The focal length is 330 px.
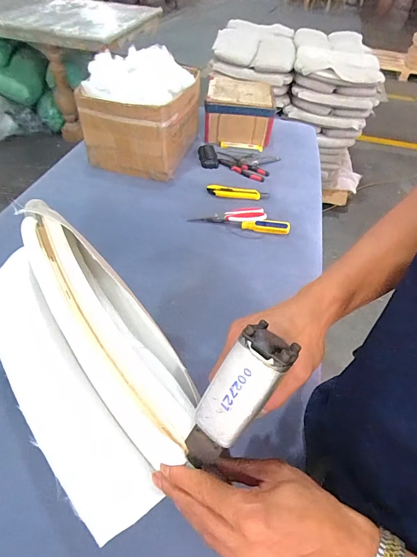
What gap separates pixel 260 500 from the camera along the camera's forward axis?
9.50 inches

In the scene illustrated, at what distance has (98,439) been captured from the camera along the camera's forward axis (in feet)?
1.09

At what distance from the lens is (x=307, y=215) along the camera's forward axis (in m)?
0.84

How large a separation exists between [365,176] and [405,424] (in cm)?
248.8

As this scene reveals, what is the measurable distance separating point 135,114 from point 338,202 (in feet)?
5.62

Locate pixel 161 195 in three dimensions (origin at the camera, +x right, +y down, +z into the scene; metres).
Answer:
(-0.124, -0.218, 0.868)

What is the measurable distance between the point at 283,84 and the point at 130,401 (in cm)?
190.0

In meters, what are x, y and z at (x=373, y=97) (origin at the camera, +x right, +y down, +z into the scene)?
(0.868, -0.951, 1.737)

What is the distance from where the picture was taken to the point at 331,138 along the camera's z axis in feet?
6.04

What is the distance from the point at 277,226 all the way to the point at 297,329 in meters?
0.51

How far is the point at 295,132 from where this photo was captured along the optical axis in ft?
3.94

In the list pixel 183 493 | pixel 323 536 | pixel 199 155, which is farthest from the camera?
pixel 199 155

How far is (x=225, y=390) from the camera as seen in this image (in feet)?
0.81

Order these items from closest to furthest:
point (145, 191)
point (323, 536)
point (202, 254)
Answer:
1. point (323, 536)
2. point (202, 254)
3. point (145, 191)

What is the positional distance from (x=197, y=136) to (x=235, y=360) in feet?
3.17

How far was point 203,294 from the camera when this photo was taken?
2.175ft

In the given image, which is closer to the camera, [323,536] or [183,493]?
[323,536]

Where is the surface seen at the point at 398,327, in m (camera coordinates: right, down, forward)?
(0.164, 0.042, 0.285)

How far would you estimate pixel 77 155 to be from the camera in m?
0.98

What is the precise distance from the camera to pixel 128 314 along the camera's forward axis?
0.39m

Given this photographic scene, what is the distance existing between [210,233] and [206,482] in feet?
1.92

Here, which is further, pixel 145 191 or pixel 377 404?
pixel 145 191
